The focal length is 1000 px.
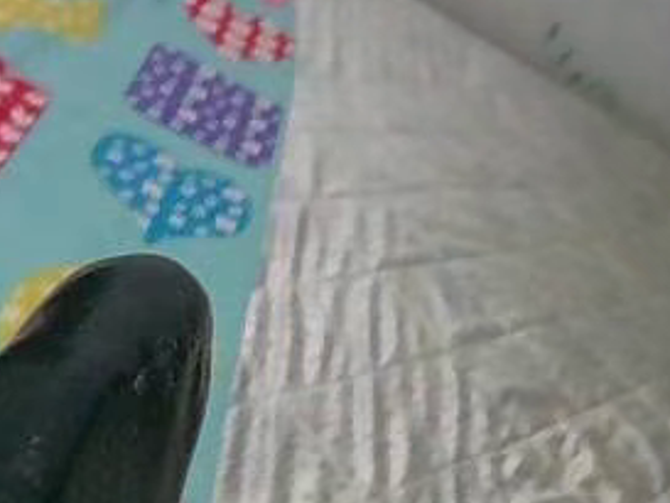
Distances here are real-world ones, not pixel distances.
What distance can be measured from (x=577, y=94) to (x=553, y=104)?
0.481ft

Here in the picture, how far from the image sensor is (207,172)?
81.8cm

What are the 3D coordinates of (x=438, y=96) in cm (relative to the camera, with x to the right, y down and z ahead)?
(12.8, -18.6, 119.6)

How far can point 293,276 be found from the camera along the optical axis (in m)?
0.772

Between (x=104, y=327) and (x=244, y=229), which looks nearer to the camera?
(x=104, y=327)

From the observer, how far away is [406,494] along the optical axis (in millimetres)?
650

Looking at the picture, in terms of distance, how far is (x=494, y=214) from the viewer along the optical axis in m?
1.032

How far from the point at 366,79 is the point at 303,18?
0.109 meters

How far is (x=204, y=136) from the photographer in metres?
0.857

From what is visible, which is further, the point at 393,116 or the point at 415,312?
the point at 393,116

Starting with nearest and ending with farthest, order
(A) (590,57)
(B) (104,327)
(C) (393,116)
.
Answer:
(B) (104,327) → (C) (393,116) → (A) (590,57)

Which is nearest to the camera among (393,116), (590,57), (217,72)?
(217,72)

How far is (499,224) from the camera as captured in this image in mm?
1015

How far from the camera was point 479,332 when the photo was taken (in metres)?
0.842

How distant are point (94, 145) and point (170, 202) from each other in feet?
0.232

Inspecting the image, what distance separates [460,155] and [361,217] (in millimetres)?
249

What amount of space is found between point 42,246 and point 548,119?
0.850m

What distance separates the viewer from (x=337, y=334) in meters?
0.741

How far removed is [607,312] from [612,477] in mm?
254

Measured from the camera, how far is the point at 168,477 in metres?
0.091

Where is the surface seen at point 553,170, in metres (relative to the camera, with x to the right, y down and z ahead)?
(0.272, -0.100, 1.206)

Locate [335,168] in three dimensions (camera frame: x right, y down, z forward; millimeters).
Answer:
(4, -77, 930)
